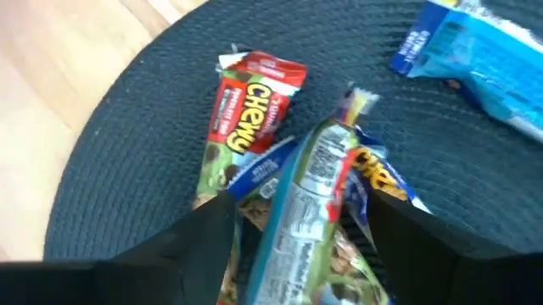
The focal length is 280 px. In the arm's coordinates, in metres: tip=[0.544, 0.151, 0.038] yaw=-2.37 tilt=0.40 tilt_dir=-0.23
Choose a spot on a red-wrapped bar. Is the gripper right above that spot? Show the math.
Red-wrapped bar: pixel (246, 114)
Spot straight below the gripper: (302, 200)
Offset right in the picture ≈ -0.028 m
Offset up in the picture ≈ 0.036 m
Picture right, in the arm's axes = (cos(yaw), sin(yaw)) = (cos(-2.37), sin(-2.37)) = (-0.717, -0.697)
Picture up, in the arm's axes = (-sin(yaw), cos(yaw)) = (0.697, -0.717)
Move = offset right × picture right + offset up × picture up = -0.028 × (-0.717, -0.697) + 0.036 × (0.697, -0.717) = (0.045, -0.006) m
Goal = tip + move = (0.544, 0.151) + (0.045, -0.006) = (0.589, 0.145) m
Length of the move = √(0.045² + (-0.006)²) = 0.045 m
Lined up (within 0.02 m)? 0.045 ≥ 0.02, so no
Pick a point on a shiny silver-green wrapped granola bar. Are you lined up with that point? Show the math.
Shiny silver-green wrapped granola bar: pixel (321, 191)
Spot straight below the gripper: (302, 200)
Offset right in the picture ≈ 0.008 m
Offset up in the picture ≈ 0.005 m
Picture right, in the arm's axes = (cos(yaw), sin(yaw)) = (cos(-2.37), sin(-2.37)) = (-0.717, -0.697)
Picture up, in the arm's axes = (-sin(yaw), cos(yaw)) = (0.697, -0.717)
Move = offset right × picture right + offset up × picture up = 0.008 × (-0.717, -0.697) + 0.005 × (0.697, -0.717) = (-0.002, -0.009) m
Goal = tip + move = (0.544, 0.151) + (-0.002, -0.009) = (0.542, 0.142) m
Length of the move = √((-0.002)² + (-0.009)²) = 0.009 m
Lined up (within 0.02 m)? 0.009 < 0.02, so yes
